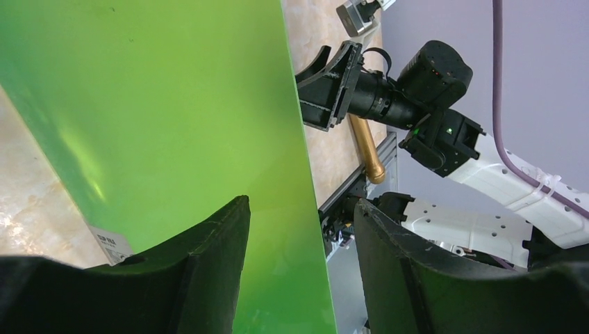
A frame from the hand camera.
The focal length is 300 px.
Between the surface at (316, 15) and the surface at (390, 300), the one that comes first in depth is the surface at (390, 300).
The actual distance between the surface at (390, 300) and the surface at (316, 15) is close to 501 mm.
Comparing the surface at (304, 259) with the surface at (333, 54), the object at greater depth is the surface at (333, 54).
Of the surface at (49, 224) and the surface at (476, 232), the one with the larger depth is the surface at (476, 232).
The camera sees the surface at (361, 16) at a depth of 358 mm.
